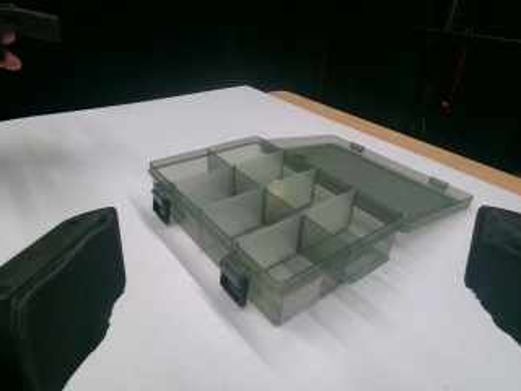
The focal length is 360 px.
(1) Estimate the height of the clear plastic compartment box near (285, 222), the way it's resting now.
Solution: It's 43 millimetres tall.
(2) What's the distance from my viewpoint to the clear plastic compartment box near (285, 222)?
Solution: 263 millimetres, roughly.
